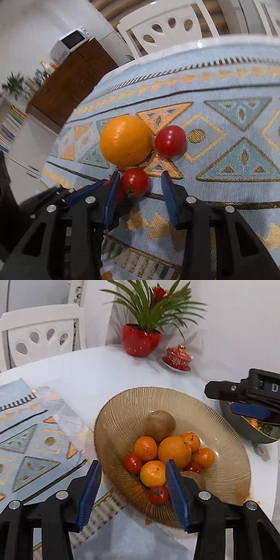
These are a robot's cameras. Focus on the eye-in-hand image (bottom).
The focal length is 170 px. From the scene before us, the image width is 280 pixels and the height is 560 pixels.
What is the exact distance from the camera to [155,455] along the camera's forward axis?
0.265m

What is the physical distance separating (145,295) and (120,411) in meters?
0.428

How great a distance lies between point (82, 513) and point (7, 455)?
0.217 metres

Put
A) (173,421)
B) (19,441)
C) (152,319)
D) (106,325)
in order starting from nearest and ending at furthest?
(19,441) < (173,421) < (152,319) < (106,325)

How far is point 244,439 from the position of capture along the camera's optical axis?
42.2cm

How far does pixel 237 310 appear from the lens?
0.423m

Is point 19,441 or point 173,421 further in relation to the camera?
point 173,421

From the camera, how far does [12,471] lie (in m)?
0.181

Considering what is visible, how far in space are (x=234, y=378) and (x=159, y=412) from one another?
43.6 centimetres

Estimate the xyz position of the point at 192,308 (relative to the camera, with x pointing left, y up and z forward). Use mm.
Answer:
(-210, 438, 527)

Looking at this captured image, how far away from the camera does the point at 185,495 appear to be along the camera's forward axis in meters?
0.079

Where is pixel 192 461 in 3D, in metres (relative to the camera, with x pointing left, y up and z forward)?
(-0.094, -0.073, 0.282)

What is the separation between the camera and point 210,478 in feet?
0.915

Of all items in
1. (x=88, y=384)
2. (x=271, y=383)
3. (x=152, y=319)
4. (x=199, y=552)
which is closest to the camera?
(x=199, y=552)

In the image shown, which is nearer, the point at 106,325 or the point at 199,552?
the point at 199,552

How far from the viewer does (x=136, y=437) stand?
30.5 centimetres

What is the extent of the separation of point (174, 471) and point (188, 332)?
0.648 meters

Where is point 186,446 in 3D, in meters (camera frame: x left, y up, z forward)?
(-0.075, -0.043, 0.260)

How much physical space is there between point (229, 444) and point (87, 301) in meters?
0.776

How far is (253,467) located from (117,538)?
1.212 feet

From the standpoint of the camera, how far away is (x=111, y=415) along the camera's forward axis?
0.871ft

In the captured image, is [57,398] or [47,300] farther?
[47,300]

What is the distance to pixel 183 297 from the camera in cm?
49.2
